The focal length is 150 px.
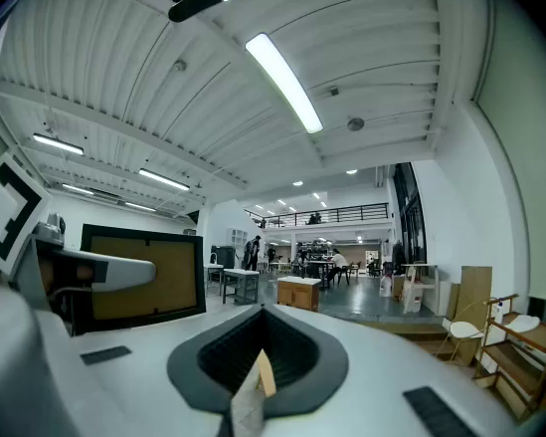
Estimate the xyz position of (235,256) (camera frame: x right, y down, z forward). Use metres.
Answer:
(-1.160, 1.163, 4.441)

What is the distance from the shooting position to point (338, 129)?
1.974 m

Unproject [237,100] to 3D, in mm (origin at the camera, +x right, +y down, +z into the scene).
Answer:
(-413, -1455, 1563)

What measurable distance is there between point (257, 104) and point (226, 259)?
12.491ft

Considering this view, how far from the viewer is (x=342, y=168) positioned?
99.10 inches

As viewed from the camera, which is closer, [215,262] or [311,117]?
[311,117]

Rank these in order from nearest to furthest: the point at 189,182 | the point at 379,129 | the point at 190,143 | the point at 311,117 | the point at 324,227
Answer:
1. the point at 311,117
2. the point at 379,129
3. the point at 190,143
4. the point at 189,182
5. the point at 324,227

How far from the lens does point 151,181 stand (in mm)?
3276

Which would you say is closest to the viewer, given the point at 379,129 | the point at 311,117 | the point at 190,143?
the point at 311,117

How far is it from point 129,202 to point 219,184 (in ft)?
12.189

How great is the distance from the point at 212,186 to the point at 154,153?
5.611 ft

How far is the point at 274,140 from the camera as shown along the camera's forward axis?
228.9 centimetres

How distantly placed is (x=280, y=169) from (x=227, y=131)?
54.21 inches

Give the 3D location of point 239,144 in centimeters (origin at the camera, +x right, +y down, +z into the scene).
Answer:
(-55.4, -124.7, 237.6)

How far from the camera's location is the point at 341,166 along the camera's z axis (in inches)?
97.78

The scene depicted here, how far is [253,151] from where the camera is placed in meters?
2.555

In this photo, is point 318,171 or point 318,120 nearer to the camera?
point 318,120

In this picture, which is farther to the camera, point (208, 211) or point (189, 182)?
point (208, 211)

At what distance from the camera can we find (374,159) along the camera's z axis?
2207 millimetres

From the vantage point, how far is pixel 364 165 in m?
2.297

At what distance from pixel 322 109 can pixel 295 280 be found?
8.117 feet

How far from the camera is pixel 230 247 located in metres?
4.276

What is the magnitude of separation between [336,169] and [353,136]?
2.145ft
